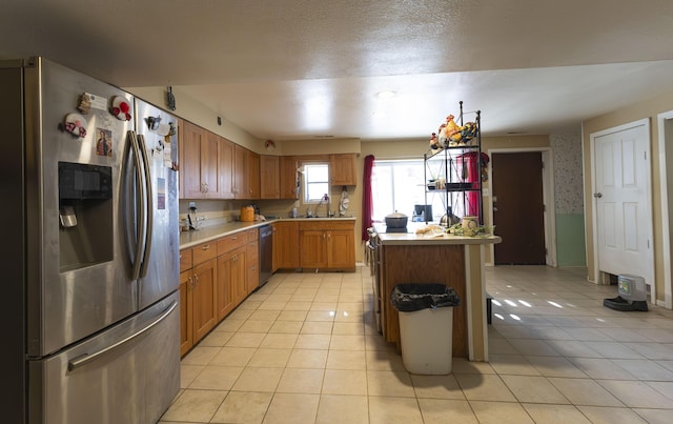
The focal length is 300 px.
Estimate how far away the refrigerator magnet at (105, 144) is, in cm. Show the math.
Endpoints: (103, 128), (103, 156)
True size: about 11.8 cm
Size in the image = 156 - 128 = 28 px
Depth = focal length * true size / size in the image = 300 * 11.8 / 28 = 126.4 cm
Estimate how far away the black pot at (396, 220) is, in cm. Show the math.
Endpoints: (384, 219), (408, 219)
True size: about 22.1 cm
Size in the image = 408 - 384 = 24 px
Depth = focal length * true size / size in the image = 300 * 22.1 / 24 = 276.2 cm
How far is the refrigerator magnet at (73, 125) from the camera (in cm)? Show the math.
Endpoints: (77, 113), (77, 137)
True size: about 9.2 cm
Size in the image = 137 - 113 = 24 px
Depth = focal length * true size / size in the image = 300 * 9.2 / 24 = 115.0 cm
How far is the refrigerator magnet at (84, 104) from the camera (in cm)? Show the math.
Endpoints: (84, 92), (84, 114)
True size: about 8.7 cm
Size in the image = 114 - 92 = 22 px
Depth = focal length * true size / size in the image = 300 * 8.7 / 22 = 118.6 cm
